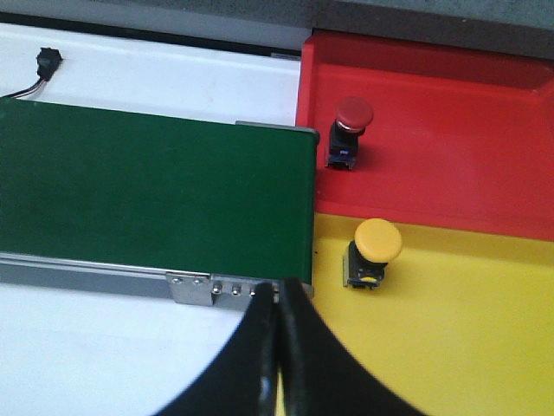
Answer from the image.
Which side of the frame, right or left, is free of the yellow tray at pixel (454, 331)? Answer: Left.
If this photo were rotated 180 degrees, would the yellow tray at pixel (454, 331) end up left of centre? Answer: Yes.
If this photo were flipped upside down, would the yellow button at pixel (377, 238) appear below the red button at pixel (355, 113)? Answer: No.
